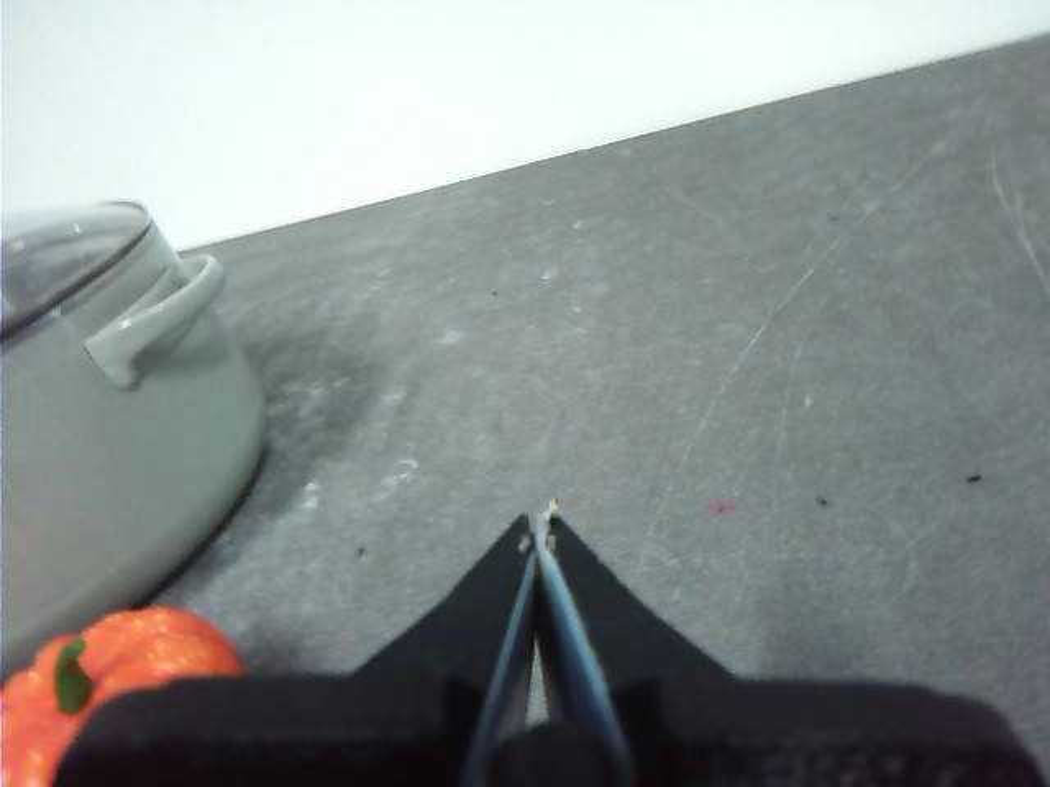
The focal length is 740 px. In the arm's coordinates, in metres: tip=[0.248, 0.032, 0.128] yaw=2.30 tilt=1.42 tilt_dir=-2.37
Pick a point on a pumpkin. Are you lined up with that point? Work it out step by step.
Pumpkin: pixel (100, 679)
Going straight down, the gripper lands: below the image
Gap right in the image: about -0.160 m
Gap up in the image: about 0.055 m
Image right, in the arm's axes = (cos(yaw), sin(yaw)) = (cos(2.30), sin(2.30)) = (-0.666, 0.746)
Image up, in the arm's axes = (-sin(yaw), cos(yaw)) = (-0.746, -0.666)
Move = gap right * image right + gap up * image up = -0.160 * (-0.666, 0.746) + 0.055 * (-0.746, -0.666) = (0.066, -0.156) m
Goal = tip + move = (0.248, 0.032) + (0.066, -0.156) = (0.314, -0.124) m
Length of the move = sqrt(0.066^2 + (-0.156)^2) = 0.169 m
Lined up (within 0.02 m)? 0.169 >= 0.02, so no
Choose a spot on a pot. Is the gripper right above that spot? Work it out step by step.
Pot: pixel (100, 443)
Going straight down, the gripper lands: below the image
Gap right in the image: about -0.188 m
Gap up in the image: about 0.144 m
Image right, in the arm's axes = (cos(yaw), sin(yaw)) = (cos(2.30), sin(2.30)) = (-0.666, 0.746)
Image up, in the arm's axes = (-sin(yaw), cos(yaw)) = (-0.746, -0.666)
Move = gap right * image right + gap up * image up = -0.188 * (-0.666, 0.746) + 0.144 * (-0.746, -0.666) = (0.018, -0.236) m
Goal = tip + move = (0.248, 0.032) + (0.018, -0.236) = (0.266, -0.204) m
Length of the move = sqrt(0.018^2 + (-0.236)^2) = 0.237 m
Lined up (within 0.02 m)? 0.237 >= 0.02, so no
